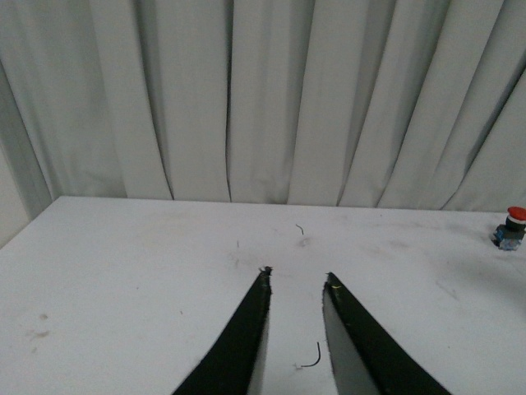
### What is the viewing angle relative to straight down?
60 deg

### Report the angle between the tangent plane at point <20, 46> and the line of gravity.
8 deg

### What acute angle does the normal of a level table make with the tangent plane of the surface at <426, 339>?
90 deg

